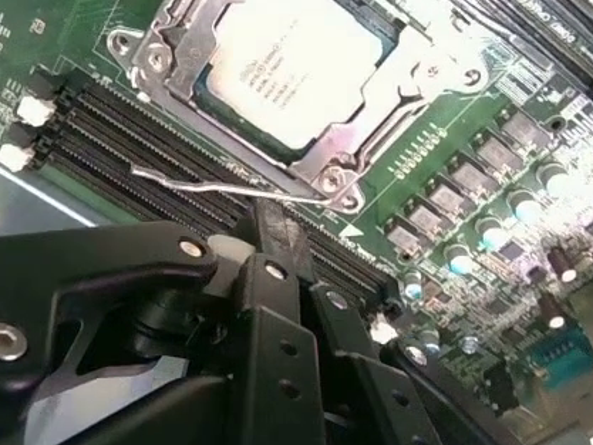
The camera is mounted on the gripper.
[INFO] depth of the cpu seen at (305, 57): 17.3 centimetres
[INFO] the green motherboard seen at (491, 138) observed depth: 18.7 centimetres
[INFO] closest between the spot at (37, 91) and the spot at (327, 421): The spot at (327, 421)
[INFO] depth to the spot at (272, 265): 12.9 centimetres
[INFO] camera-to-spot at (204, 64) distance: 17.6 centimetres
